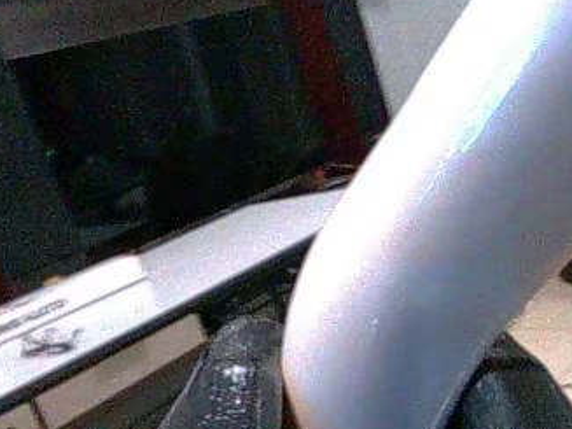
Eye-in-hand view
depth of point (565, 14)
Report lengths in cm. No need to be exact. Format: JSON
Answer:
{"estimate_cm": 6}
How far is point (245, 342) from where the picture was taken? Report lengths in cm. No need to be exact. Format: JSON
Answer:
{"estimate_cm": 8}
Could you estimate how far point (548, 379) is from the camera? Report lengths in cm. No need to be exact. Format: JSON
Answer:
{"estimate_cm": 7}
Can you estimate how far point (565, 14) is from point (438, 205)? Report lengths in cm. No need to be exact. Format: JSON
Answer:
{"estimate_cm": 2}
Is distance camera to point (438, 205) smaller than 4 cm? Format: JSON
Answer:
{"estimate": false}
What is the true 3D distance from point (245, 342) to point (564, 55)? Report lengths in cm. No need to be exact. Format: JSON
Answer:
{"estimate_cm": 4}
